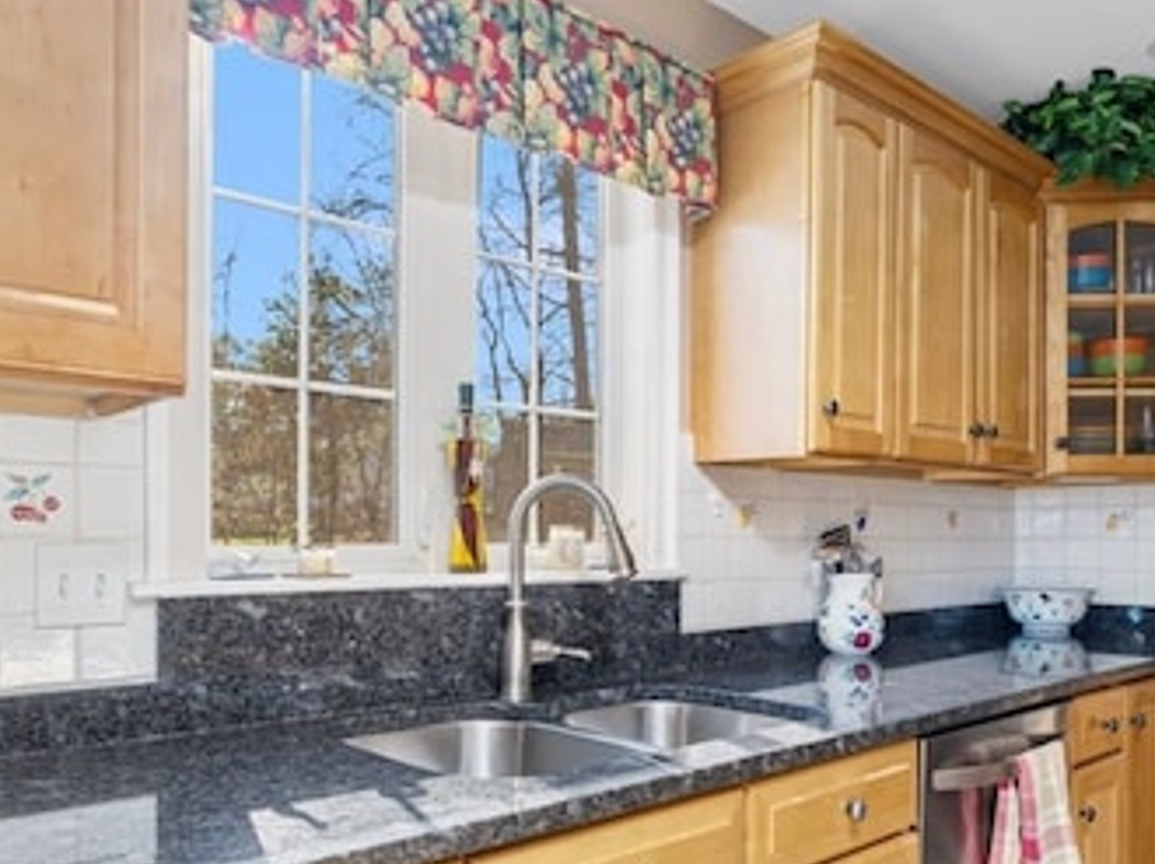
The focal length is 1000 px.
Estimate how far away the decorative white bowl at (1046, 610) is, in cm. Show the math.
Edges: (1002, 602), (1091, 604)
Physical size ≈ 26.8 cm
Apparent size = √((1091 - 1002)² + (604 - 602)²) = 89 px
Depth = focal length × physical size / apparent size = 1000 × 26.8 / 89 = 301.1 cm
